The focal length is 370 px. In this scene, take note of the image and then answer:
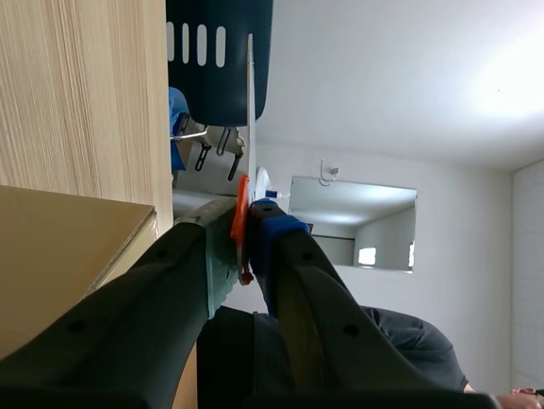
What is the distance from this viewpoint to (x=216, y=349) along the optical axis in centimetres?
97.8

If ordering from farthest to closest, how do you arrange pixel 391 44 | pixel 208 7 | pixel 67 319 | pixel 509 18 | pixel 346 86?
pixel 346 86 > pixel 391 44 > pixel 509 18 > pixel 208 7 > pixel 67 319

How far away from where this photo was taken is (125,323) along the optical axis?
6.7 centimetres

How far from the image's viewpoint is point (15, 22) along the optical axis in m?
0.237

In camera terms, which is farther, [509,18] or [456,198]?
[456,198]

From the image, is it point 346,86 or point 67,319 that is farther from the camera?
point 346,86

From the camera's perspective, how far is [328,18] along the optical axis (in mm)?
1344

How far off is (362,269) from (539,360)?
3.618 feet

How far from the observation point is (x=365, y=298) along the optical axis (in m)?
2.334

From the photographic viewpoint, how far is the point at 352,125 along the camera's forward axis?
206.6 cm

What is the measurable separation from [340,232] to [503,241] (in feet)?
3.591

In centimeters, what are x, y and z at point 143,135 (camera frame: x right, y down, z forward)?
(-15.5, -8.4, 44.9)

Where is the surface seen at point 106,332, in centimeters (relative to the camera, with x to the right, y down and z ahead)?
(-2.8, 2.2, 6.3)

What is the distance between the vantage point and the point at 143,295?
7.4cm

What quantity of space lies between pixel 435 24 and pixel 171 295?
151.1 cm

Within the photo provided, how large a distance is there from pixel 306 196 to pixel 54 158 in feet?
7.735

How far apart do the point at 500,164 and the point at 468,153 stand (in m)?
0.279

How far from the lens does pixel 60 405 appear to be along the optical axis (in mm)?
44

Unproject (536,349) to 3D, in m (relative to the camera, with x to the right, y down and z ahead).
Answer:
(1.533, 0.841, 2.075)

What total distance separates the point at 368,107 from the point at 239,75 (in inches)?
39.61

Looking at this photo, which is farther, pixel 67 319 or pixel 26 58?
pixel 26 58

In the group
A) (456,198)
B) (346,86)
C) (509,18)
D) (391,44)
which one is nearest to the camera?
(509,18)

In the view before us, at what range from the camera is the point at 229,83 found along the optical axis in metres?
1.059
